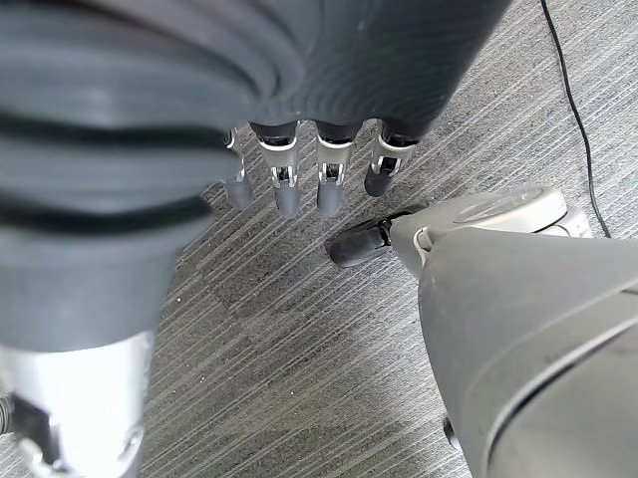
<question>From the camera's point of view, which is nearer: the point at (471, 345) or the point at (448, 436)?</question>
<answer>The point at (471, 345)</answer>
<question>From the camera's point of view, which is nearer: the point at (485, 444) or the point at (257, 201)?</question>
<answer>The point at (485, 444)</answer>
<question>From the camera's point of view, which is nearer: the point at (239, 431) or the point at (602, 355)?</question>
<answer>The point at (602, 355)</answer>
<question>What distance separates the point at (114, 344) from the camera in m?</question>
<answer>Approximately 0.061 m</answer>
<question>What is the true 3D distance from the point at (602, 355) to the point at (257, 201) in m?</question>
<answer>Approximately 0.546 m</answer>
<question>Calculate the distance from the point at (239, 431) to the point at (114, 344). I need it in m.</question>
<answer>Approximately 0.702 m</answer>
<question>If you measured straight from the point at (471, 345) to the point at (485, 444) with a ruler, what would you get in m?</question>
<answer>Approximately 0.035 m</answer>
